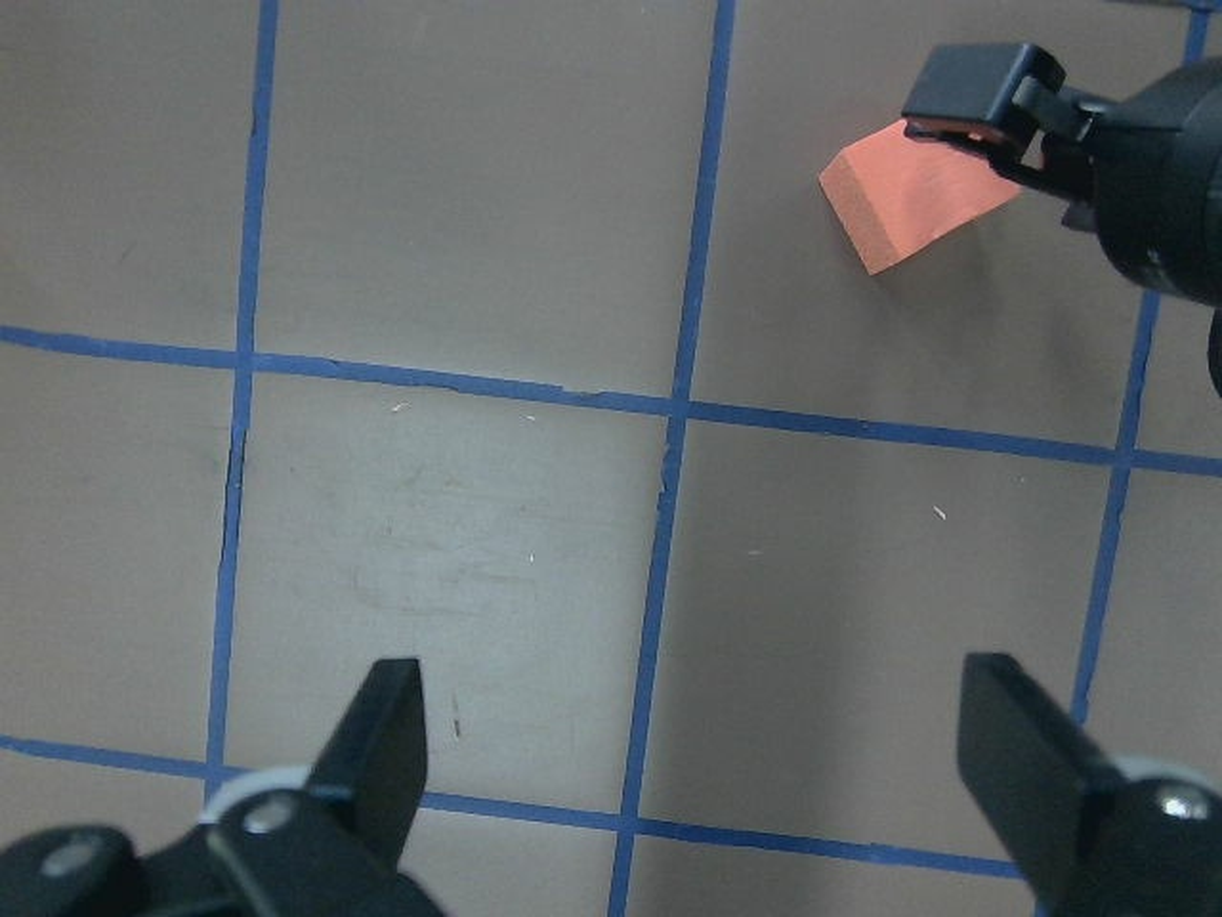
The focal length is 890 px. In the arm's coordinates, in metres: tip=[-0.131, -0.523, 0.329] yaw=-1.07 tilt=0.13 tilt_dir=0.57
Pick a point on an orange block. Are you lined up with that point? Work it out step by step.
Orange block: at (898, 191)
Where the gripper would land: (667, 482)
Offset right in the picture ≈ 0.107 m
Offset up in the picture ≈ 0.141 m
Picture right, in the arm's axes = (cos(yaw), sin(yaw)) = (cos(-1.07), sin(-1.07)) = (0.480, -0.877)
Picture up, in the arm's axes = (-sin(yaw), cos(yaw)) = (0.877, 0.480)
Move = offset right × picture right + offset up × picture up = 0.107 × (0.480, -0.877) + 0.141 × (0.877, 0.480) = (0.175, -0.026) m
Goal = tip + move = (-0.131, -0.523) + (0.175, -0.026) = (0.044, -0.549) m
Distance to move = √(0.175² + (-0.026)²) = 0.177 m
Lined up (within 0.02 m)? 0.177 ≥ 0.02, so no
